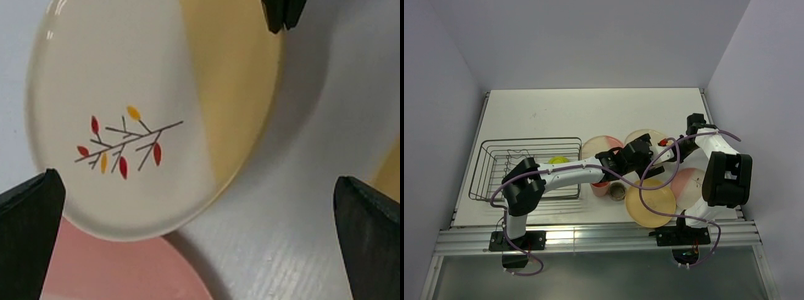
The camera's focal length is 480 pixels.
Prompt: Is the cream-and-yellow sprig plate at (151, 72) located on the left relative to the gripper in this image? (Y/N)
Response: Y

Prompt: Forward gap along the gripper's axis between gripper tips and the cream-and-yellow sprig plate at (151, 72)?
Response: 14.8 cm

